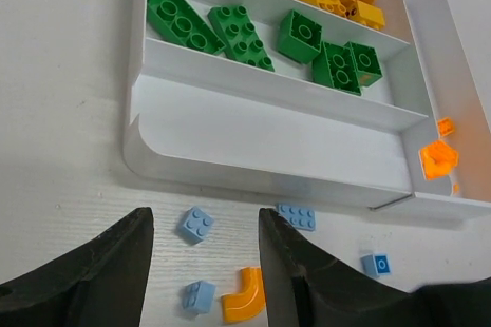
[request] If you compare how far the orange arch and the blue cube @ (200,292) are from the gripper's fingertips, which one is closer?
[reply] the blue cube
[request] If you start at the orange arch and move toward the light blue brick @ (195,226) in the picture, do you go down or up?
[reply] up
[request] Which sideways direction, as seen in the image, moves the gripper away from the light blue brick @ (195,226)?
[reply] right
